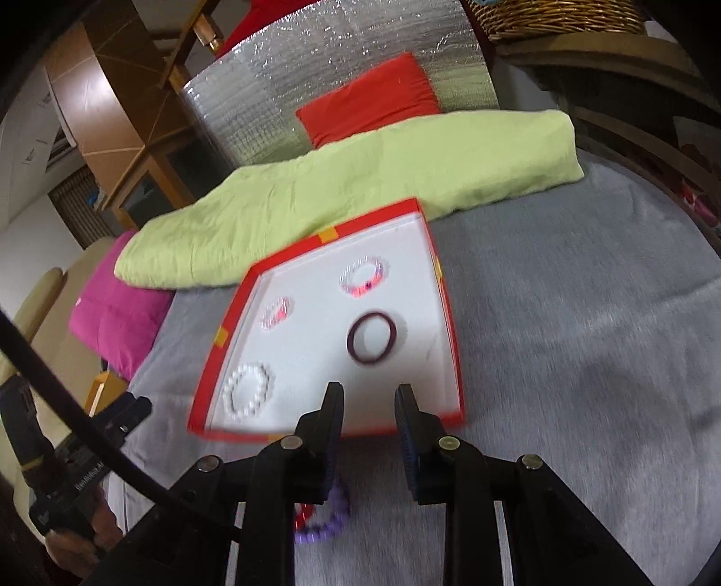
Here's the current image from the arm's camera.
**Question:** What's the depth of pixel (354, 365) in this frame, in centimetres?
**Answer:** 22.8cm

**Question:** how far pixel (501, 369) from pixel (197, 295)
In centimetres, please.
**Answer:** 55.6cm

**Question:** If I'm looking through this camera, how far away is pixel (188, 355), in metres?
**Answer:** 0.375m

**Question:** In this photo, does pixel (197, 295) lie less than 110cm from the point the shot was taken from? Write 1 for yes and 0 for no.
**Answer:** 1

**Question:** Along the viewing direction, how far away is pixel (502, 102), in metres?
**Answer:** 0.603m

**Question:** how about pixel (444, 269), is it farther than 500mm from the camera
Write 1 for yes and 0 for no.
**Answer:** 0

